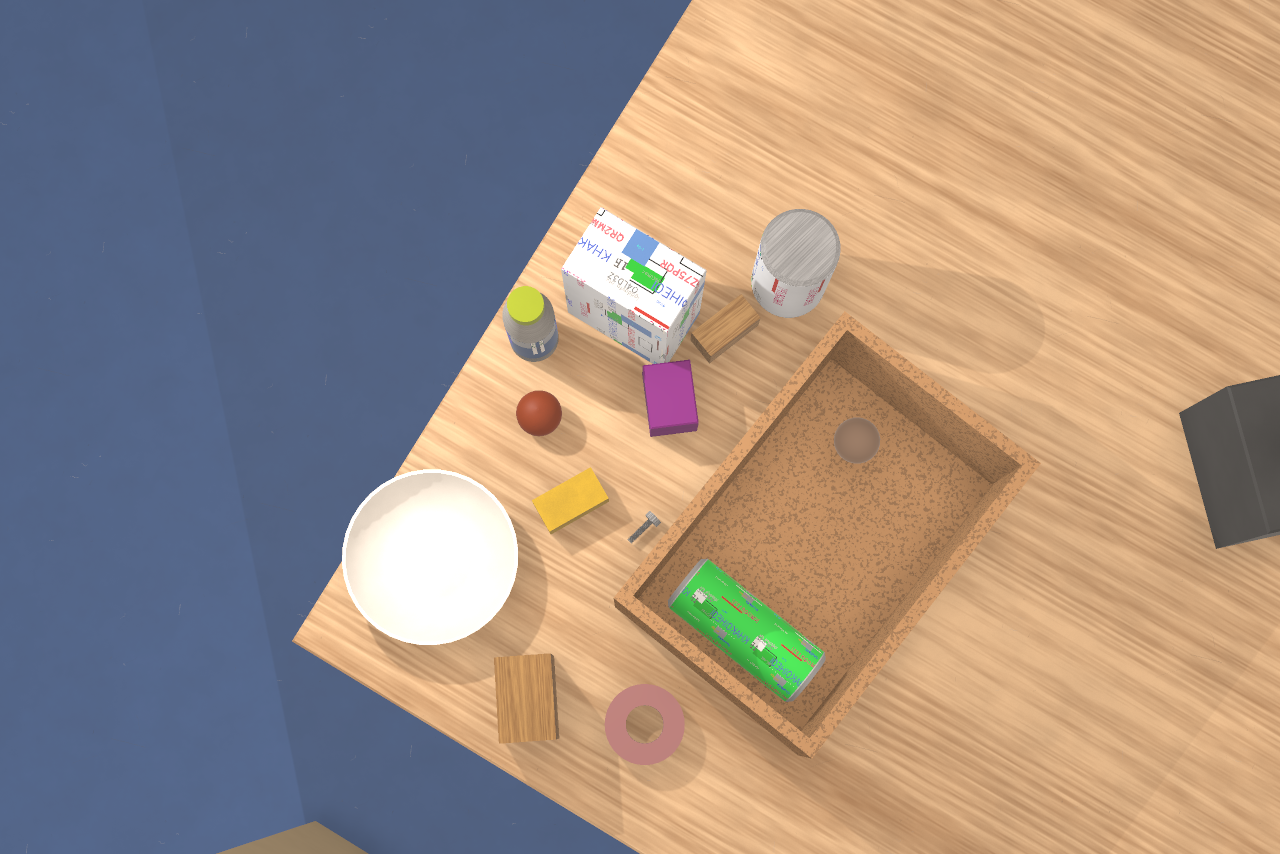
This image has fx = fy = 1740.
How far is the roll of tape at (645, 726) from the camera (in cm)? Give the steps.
True span ≈ 6.6 cm
Opposite edges: (645, 684), (645, 764)
Span in the image = 764 − 684 = 80 px
Depth = focal length × true span ÷ span in the image = 1740 × 6.6 ÷ 80 = 143.6 cm
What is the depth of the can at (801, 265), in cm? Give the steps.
True span ≈ 6.3 cm
Opposite edges: (758, 251), (831, 275)
Span in the image = √((831 − 758)² + (275 − 251)²) = 77 px
Depth = focal length × true span ÷ span in the image = 1740 × 6.3 ÷ 77 = 142.4 cm
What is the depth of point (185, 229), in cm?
246.7
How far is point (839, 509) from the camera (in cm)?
151.4
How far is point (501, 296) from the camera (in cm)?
245.3
